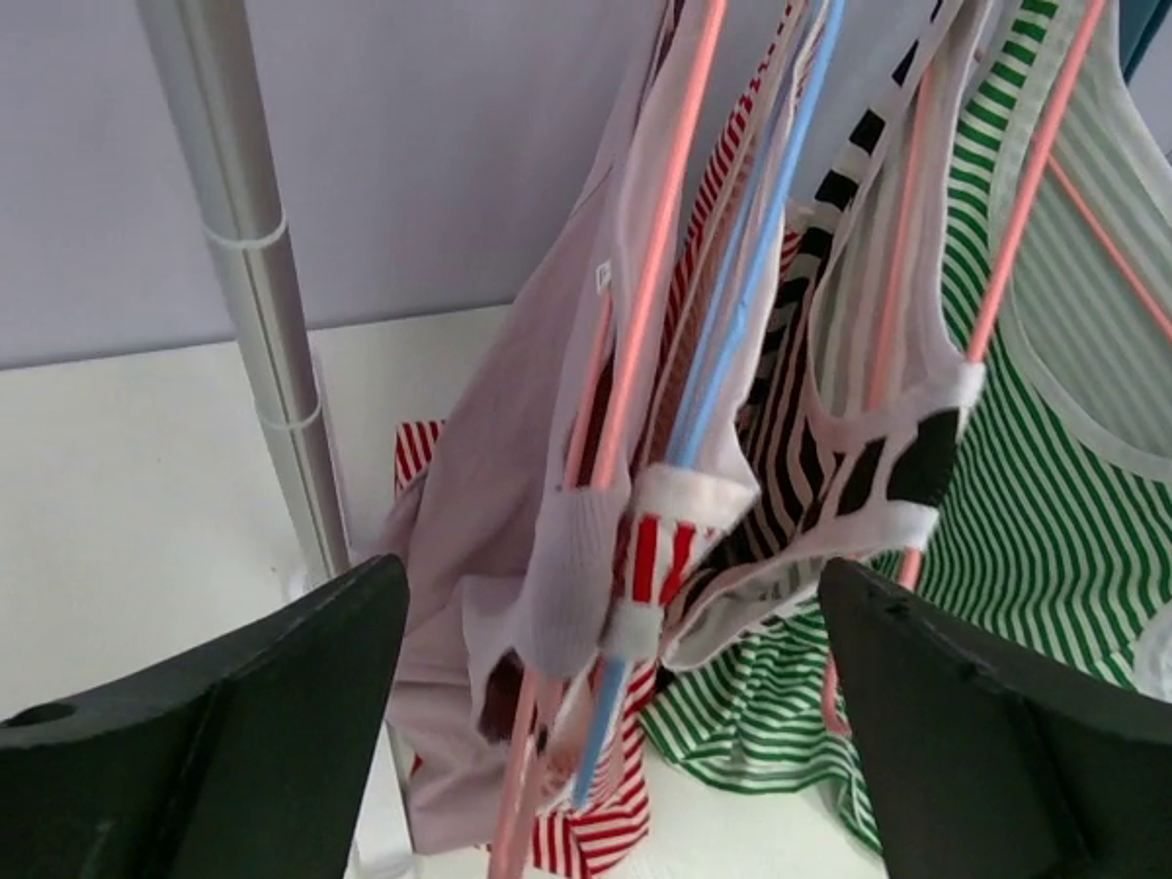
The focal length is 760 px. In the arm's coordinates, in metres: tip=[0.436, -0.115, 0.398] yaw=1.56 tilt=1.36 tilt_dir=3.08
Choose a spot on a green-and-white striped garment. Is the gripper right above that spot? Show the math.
Green-and-white striped garment: at (1096, 502)
Spot straight below the gripper: (594, 611)
Offset right in the image ≈ 0.269 m
Offset up in the image ≈ 0.111 m
Image right, in the arm's axes = (cos(yaw), sin(yaw)) = (cos(1.56), sin(1.56)) = (0.011, 1.000)
Image up, in the arm's axes = (-sin(yaw), cos(yaw)) = (-1.000, 0.011)
Move = offset right × image right + offset up × image up = 0.269 × (0.011, 1.000) + 0.111 × (-1.000, 0.011) = (-0.108, 0.270) m
Target = tip + move = (0.436, -0.115) + (-0.108, 0.270) = (0.328, 0.155) m
Distance to move = √((-0.108)² + 0.270²) = 0.291 m
Lined up (within 0.02 m)? 0.291 ≥ 0.02, so no
